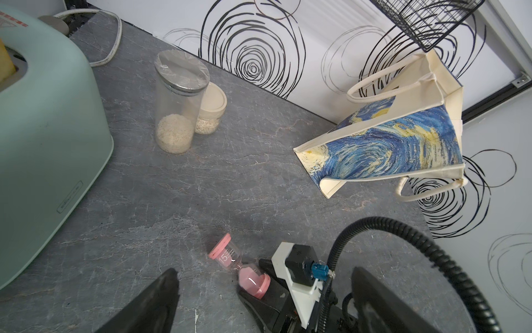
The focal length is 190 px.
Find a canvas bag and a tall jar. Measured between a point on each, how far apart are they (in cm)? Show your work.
Canvas bag: at (399, 138), depth ≈ 37.6 cm
Tall jar: at (183, 78), depth ≈ 24.4 cm
Difference across the image ≈ 38.4 cm
Depth difference = 37.6 − 24.4 = 13.2 cm
Distance = √(difference across the image² + depth difference²) = √(38.4² + 13.2²) = 40.6 cm
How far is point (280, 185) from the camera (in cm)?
44.2
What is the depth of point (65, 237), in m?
0.237
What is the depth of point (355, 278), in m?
0.091
